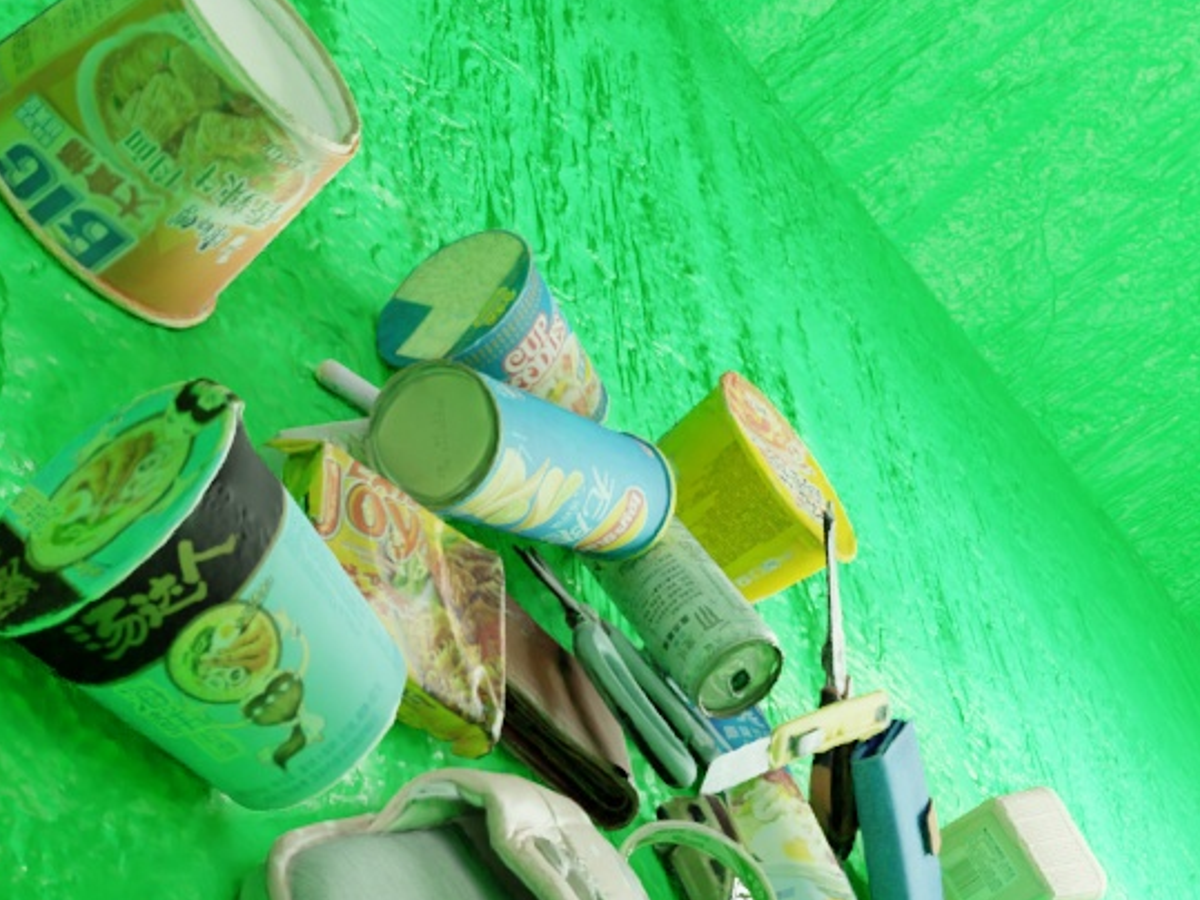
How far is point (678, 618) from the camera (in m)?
1.082
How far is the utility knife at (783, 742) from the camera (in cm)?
112.2
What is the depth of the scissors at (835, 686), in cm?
118.6
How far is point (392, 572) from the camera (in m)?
0.831
